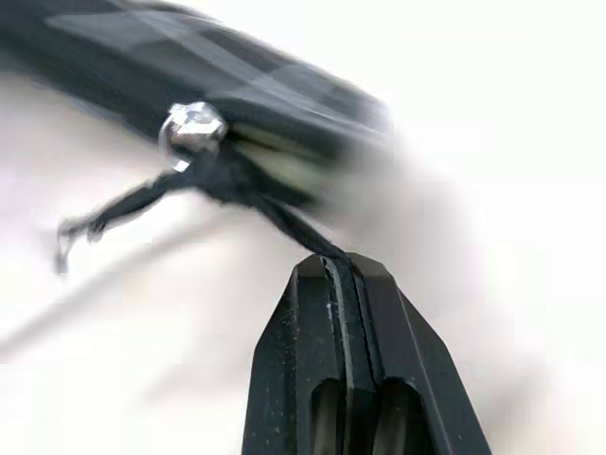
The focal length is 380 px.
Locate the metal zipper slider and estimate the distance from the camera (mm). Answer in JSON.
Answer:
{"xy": [193, 122], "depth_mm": 89}

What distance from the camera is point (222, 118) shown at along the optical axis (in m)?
0.091

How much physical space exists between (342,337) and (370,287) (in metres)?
0.013

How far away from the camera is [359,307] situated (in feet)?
0.222

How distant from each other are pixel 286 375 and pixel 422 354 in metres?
0.023

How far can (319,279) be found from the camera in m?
0.073

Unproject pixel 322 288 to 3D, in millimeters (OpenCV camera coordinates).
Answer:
(5, 12, 70)

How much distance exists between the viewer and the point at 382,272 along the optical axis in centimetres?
7.6

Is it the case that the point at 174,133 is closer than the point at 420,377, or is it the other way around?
the point at 420,377

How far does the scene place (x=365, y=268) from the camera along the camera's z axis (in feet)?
0.251

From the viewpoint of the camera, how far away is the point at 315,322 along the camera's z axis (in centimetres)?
6.4

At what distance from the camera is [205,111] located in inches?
3.57

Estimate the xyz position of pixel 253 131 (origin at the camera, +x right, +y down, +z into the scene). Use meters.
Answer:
(-0.011, -0.023, 0.091)

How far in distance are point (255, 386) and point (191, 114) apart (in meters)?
0.063

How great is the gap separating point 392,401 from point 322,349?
13mm

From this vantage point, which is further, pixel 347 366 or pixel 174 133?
pixel 174 133

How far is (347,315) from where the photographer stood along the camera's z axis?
0.066m
